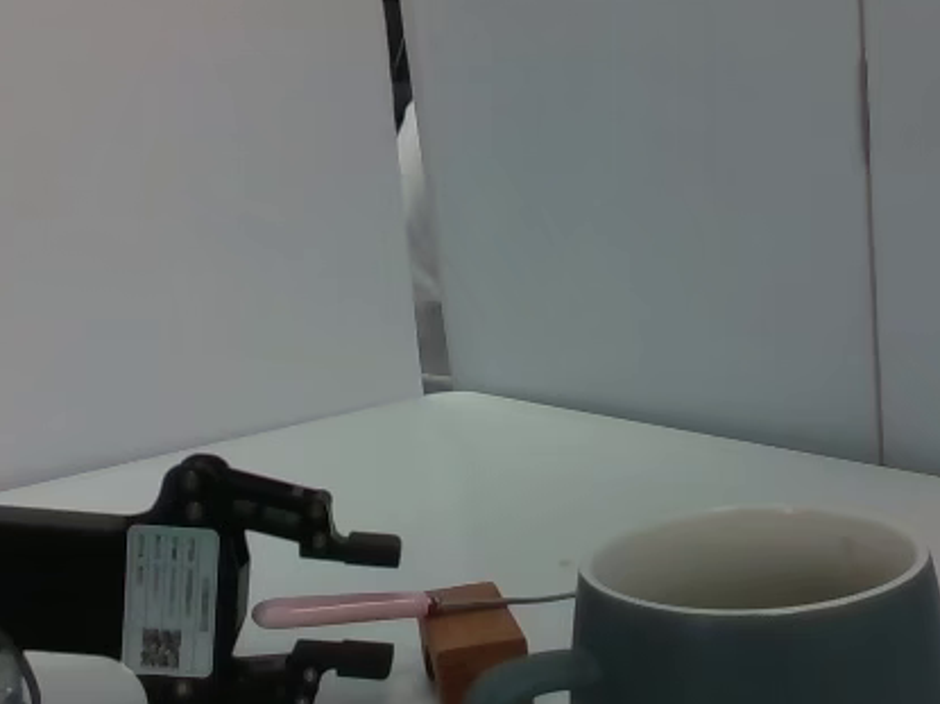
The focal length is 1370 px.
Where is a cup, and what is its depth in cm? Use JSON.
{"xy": [757, 671], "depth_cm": 28.1}
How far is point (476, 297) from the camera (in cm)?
98.2
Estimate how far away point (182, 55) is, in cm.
88.2
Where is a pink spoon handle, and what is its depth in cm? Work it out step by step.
Position in the image: (329, 607)
Opposite edges: (252, 615), (431, 603)
Size in the image = √((431 - 252)² + (615 - 603)²) = 179 px
Actual size ≈ 6.2 cm
Depth = focal length · actual size / size in the image = 1370 · 6.2 / 179 = 47.5 cm
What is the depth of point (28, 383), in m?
0.868
